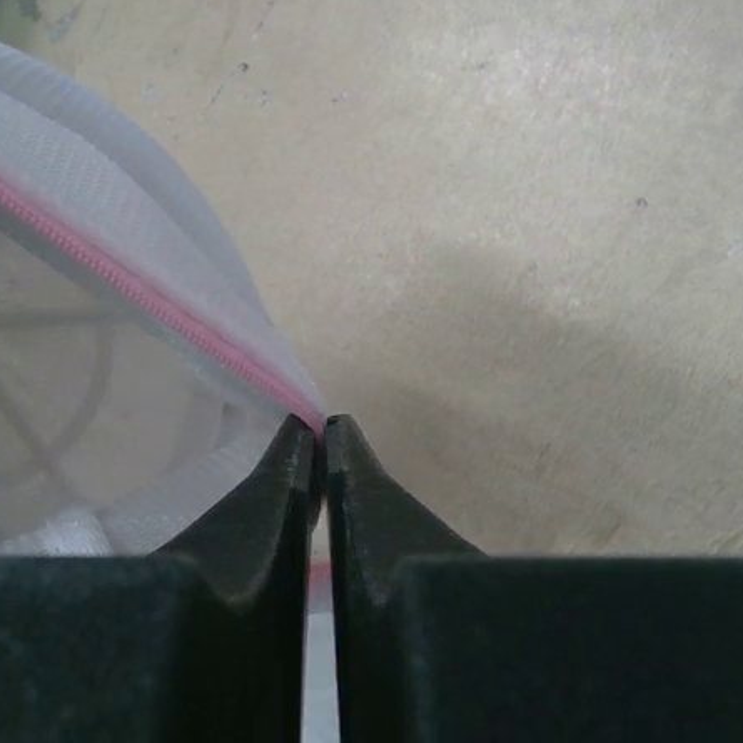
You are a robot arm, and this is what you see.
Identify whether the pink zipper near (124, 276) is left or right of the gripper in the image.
left

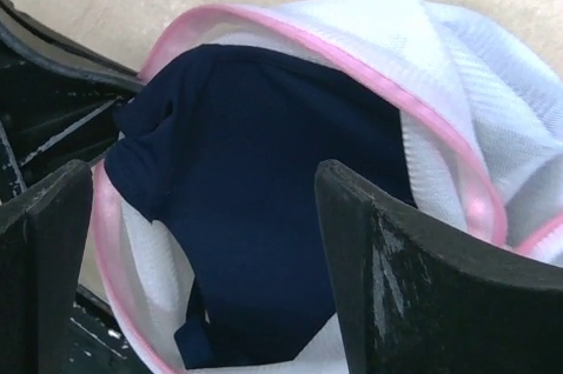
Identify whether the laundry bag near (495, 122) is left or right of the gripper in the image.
right

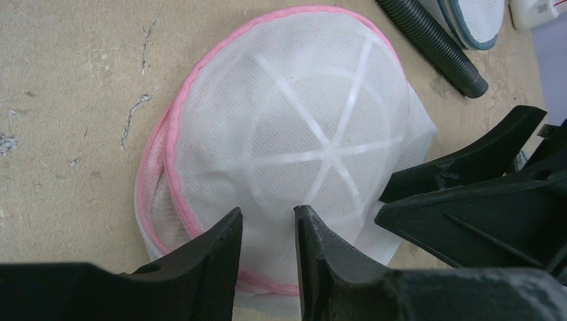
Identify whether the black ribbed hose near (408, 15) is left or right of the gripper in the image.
right

